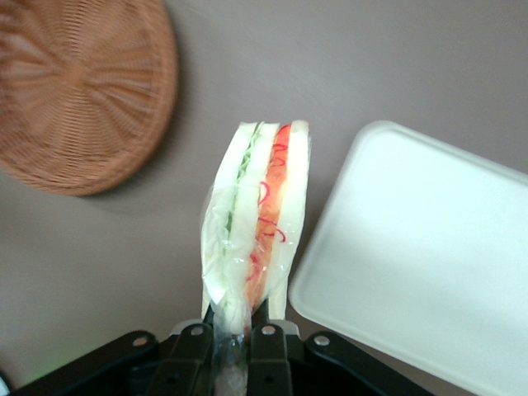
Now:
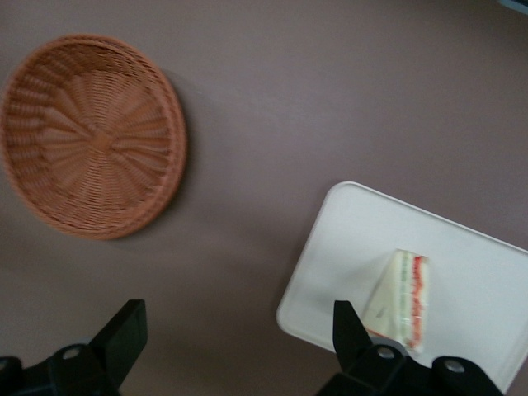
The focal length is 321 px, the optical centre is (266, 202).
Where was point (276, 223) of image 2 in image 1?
hidden
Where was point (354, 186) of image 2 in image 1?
[395, 133]
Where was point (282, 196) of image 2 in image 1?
hidden
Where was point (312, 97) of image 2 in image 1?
[341, 13]
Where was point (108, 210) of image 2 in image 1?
[86, 162]
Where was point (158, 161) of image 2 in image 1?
[144, 99]
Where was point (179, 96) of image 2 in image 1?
[170, 16]
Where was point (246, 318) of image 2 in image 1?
hidden
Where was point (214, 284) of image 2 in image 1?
hidden
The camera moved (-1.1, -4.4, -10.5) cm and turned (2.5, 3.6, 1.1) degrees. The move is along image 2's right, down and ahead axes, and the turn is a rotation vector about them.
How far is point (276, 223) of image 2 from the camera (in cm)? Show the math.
In image 1: hidden, so can't triangulate
Estimated depth ≈ 50.7 cm
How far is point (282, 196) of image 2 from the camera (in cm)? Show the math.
In image 1: hidden, so can't triangulate
Estimated depth ≈ 50.1 cm
